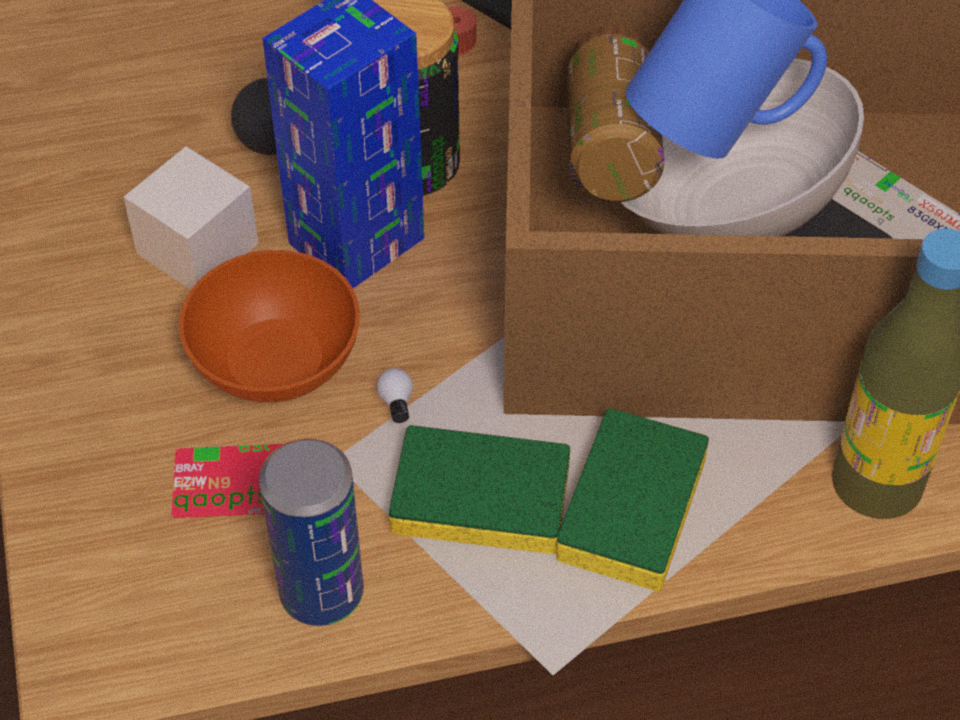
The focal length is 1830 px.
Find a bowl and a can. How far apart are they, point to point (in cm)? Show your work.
Bowl: at (270, 325), depth: about 126.9 cm
Can: at (313, 530), depth: about 103.9 cm
Gap across the image: about 13.1 cm
Depth gap = 126.9 - 103.9 = 23.0 cm
Straight-line distance = sqrt(gap across the image^2 + depth gap^2) = sqrt(13.1^2 + 23.0^2) = 26.5 cm
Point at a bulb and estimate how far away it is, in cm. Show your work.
Location: (395, 392)
Edges: (391, 412), (397, 369)
Size in pixels = sqrt((397 - 391)^2 + (412 - 369)^2) = 43 px
Physical size: about 2.9 cm
Depth = focal length * physical size / size in pixels = 1830 * 2.9 / 43 = 123.4 cm
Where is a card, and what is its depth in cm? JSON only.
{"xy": [218, 480], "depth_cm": 119.5}
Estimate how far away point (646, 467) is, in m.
1.168
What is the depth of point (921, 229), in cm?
127.6
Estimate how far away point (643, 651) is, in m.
1.883
